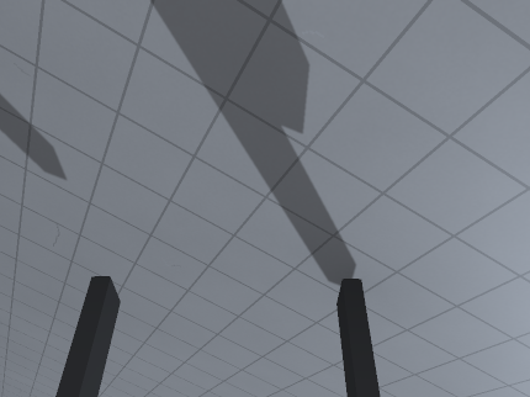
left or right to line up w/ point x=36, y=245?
Left.

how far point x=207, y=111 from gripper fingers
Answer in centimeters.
5.3 cm.

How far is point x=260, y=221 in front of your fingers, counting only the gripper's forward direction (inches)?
0.4 in.

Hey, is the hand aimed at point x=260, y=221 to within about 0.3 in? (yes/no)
No.

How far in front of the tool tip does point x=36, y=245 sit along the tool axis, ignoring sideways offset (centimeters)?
3.2 cm.

